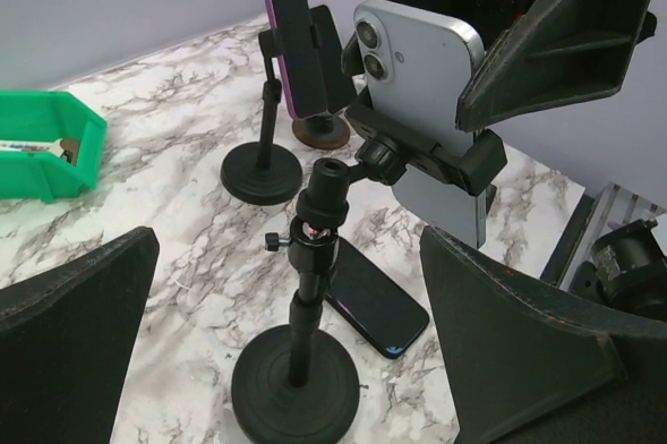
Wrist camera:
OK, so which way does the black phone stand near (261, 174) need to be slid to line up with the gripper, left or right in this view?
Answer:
right
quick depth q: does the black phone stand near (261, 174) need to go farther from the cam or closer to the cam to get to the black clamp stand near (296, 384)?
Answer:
closer
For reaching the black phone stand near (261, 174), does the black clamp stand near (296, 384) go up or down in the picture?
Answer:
up
